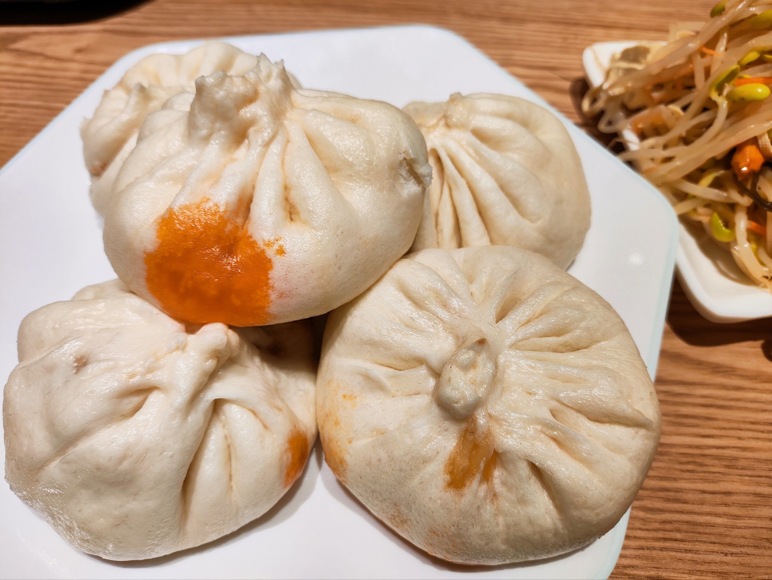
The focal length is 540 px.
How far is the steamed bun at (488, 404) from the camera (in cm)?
14.7
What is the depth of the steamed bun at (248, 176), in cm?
15.8
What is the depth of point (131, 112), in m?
0.170
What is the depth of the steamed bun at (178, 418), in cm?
14.7
